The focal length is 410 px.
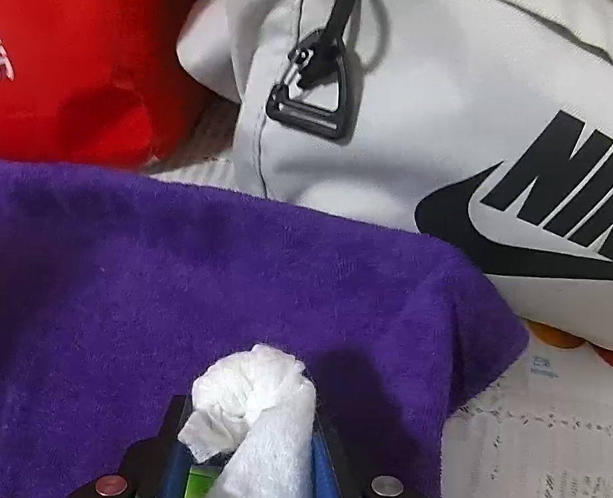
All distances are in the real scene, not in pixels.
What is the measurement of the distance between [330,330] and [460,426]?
0.218 ft

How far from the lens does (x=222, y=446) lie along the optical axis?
0.103m

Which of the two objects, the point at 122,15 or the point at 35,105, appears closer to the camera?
the point at 122,15

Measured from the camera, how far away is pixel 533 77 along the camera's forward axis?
0.353 ft

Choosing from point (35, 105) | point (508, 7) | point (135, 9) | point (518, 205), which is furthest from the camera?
point (35, 105)

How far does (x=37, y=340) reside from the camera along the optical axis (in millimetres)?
151

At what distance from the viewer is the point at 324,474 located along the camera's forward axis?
0.079 m

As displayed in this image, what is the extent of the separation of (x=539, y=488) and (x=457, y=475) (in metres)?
0.042

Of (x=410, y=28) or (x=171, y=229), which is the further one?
(x=171, y=229)

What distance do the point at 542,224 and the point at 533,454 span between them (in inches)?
3.68

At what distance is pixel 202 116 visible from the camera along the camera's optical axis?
252 mm

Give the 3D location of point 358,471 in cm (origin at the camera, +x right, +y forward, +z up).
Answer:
(1.3, 8.1, -4.8)

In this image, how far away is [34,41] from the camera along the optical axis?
0.473 ft

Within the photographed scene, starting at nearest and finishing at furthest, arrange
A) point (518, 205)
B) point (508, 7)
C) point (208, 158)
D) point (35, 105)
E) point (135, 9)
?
point (508, 7) → point (518, 205) → point (135, 9) → point (35, 105) → point (208, 158)

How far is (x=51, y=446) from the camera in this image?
0.404ft

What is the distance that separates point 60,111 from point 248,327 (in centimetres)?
14.8

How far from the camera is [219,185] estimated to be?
0.220 metres

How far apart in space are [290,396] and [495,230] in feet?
0.298

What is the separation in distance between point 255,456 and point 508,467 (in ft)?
0.363

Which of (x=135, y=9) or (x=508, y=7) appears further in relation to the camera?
(x=135, y=9)

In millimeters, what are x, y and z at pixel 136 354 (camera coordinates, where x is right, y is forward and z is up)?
(-68, 151, -41)

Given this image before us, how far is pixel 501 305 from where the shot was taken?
137mm

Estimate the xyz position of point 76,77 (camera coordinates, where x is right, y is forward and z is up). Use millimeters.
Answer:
(-105, 163, 87)
